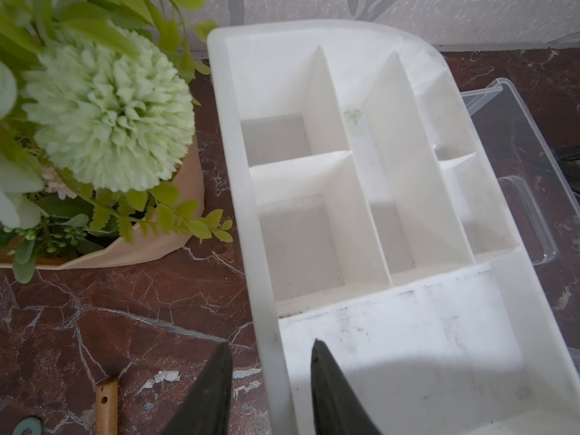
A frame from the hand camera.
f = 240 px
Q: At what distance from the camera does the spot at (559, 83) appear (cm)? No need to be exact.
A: The camera is 53 cm from the spot at (559, 83).
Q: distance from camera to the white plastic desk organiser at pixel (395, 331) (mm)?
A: It's roughly 158 mm from the lens.
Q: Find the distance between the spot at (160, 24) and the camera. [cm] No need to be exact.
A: 14 cm, roughly.
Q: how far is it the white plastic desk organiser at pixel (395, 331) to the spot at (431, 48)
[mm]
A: That's roughly 173 mm.
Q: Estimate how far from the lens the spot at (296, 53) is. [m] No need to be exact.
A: Around 0.14 m.
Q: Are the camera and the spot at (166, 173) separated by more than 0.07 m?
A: yes
